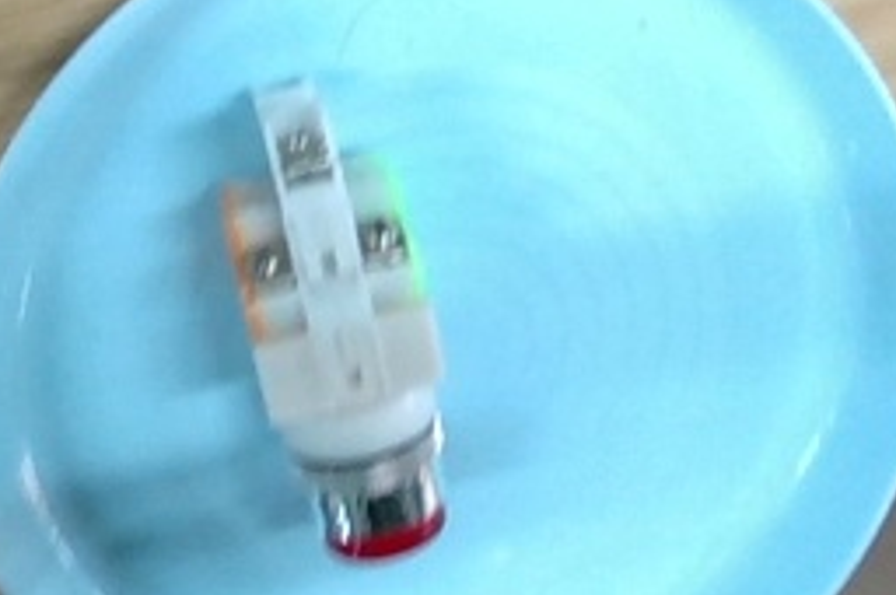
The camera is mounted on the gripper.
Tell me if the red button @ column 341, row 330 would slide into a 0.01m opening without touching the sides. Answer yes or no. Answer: no
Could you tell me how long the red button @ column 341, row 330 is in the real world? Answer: I'd guess 0.087m.
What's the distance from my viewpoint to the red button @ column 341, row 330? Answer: It's about 0.220m away.
